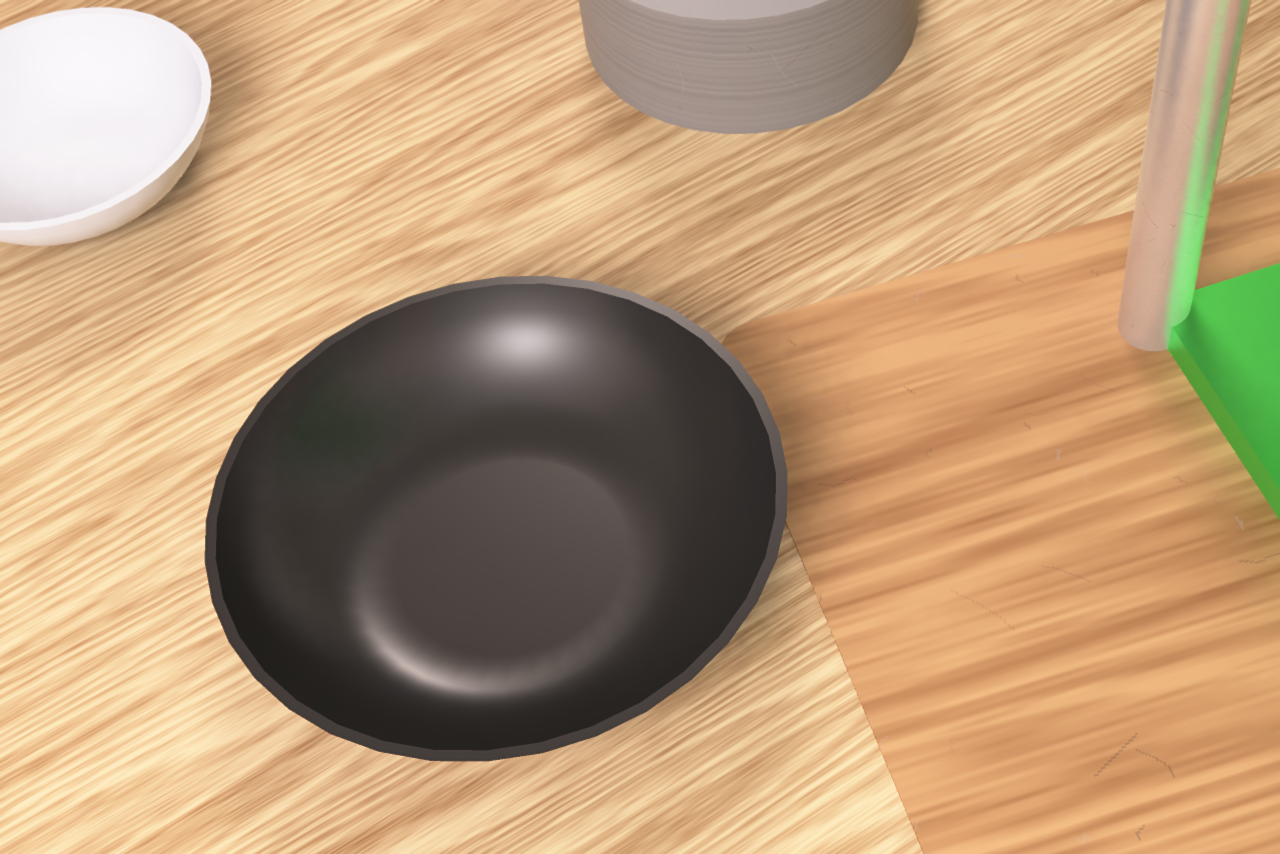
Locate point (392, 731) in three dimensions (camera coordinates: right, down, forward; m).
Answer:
(-0.062, 0.076, 0.474)

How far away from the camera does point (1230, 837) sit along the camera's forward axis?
0.456 meters

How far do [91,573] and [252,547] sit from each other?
2.29 inches

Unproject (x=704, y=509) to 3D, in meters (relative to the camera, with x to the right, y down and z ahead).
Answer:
(0.018, 0.022, 0.517)

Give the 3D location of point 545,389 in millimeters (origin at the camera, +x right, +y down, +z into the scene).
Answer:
(-27, -11, 549)

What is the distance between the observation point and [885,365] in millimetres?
553

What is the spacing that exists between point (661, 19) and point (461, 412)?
14.0 centimetres

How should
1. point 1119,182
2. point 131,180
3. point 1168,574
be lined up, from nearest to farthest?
point 1168,574, point 1119,182, point 131,180

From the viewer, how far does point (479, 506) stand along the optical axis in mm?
533

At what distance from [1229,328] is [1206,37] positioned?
0.360 ft

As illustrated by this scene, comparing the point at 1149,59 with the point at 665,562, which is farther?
the point at 1149,59

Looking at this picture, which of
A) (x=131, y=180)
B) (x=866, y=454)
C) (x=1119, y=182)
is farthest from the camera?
(x=131, y=180)

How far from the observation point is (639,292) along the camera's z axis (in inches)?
22.86

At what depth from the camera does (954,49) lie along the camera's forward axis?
63.1 cm

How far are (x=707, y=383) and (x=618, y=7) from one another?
0.141 metres

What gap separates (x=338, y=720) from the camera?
18.46 inches

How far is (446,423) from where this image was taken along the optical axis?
1.800ft

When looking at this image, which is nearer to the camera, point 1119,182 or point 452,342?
point 452,342

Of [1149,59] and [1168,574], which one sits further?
[1149,59]

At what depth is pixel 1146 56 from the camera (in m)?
0.620

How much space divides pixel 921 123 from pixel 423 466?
0.653 ft

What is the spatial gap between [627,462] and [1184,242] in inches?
6.41

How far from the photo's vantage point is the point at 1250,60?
0.614m
